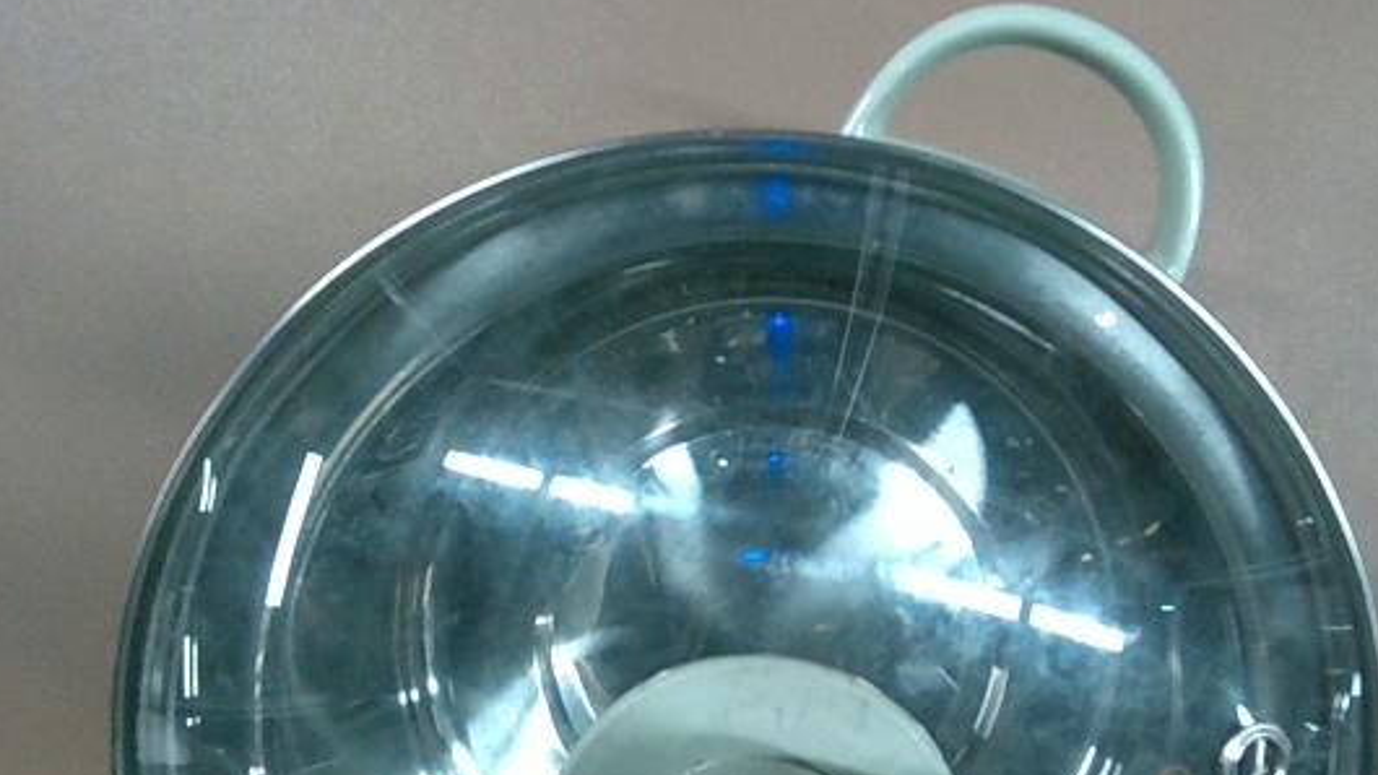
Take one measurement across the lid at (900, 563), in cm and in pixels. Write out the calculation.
Actual size ≈ 22.0 cm
Edge pixels: (145, 544), (1361, 575)
Size in pixels = sqrt((1361 - 145)^2 + (575 - 544)^2) = 1216 px
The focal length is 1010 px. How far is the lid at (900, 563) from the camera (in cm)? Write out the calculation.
Distance = focal length * actual size / size in pixels = 1010 * 22.0 / 1216 = 18.3 cm
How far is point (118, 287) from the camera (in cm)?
30.3
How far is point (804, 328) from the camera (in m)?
0.191
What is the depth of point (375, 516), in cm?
19.2
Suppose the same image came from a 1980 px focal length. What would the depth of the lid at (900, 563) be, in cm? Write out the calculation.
Distance = focal length * actual size / size in pixels = 1980 * 22.0 / 1216 = 35.8 cm
